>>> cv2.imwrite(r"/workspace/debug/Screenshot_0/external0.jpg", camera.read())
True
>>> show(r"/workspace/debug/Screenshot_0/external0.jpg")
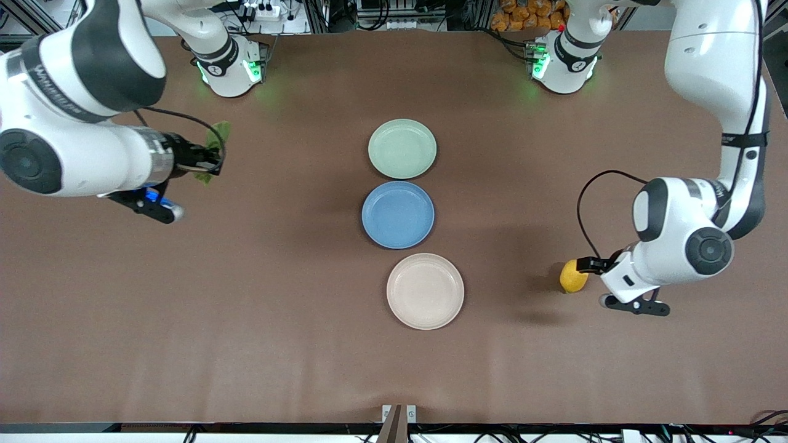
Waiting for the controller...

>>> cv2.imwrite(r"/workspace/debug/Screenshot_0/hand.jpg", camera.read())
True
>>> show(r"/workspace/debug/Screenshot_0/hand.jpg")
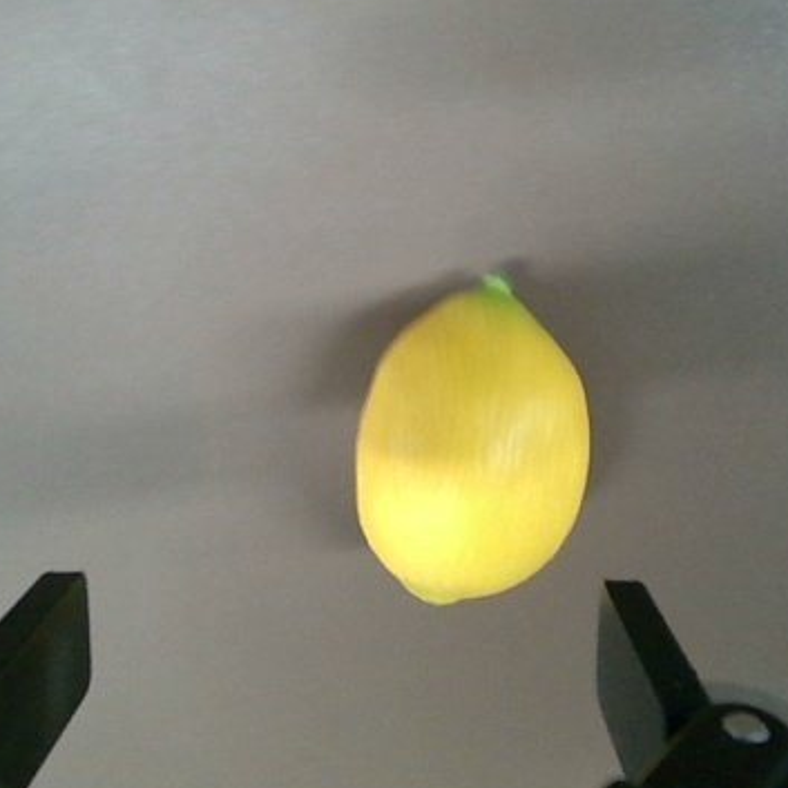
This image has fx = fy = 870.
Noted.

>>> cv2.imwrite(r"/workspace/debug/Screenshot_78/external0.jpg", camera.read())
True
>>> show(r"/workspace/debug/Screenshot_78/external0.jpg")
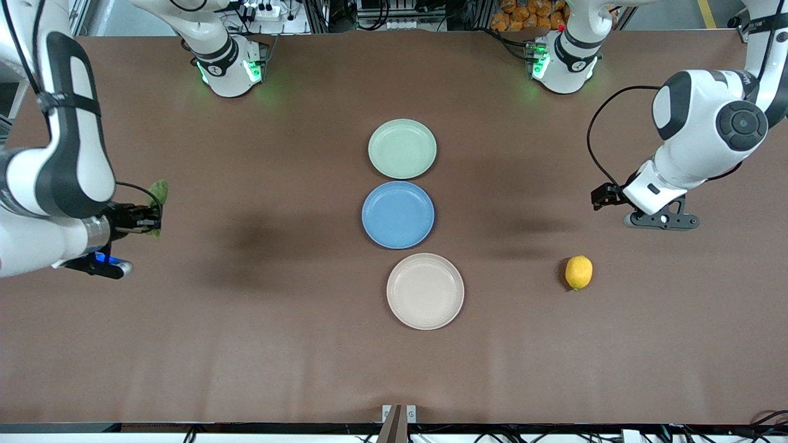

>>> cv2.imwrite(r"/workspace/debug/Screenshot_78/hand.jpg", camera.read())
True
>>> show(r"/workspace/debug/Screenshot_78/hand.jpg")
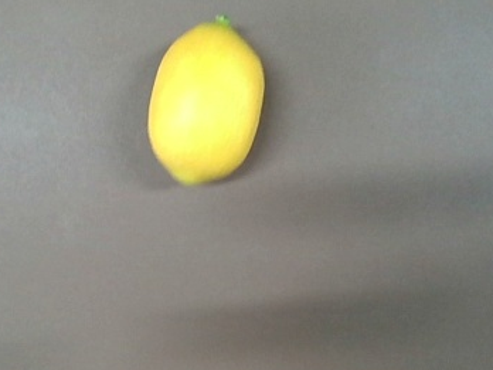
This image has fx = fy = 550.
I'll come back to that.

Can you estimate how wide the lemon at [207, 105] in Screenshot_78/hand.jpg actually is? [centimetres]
5.8 cm.
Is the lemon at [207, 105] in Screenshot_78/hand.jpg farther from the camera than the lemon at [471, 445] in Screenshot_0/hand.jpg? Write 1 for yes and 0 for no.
1
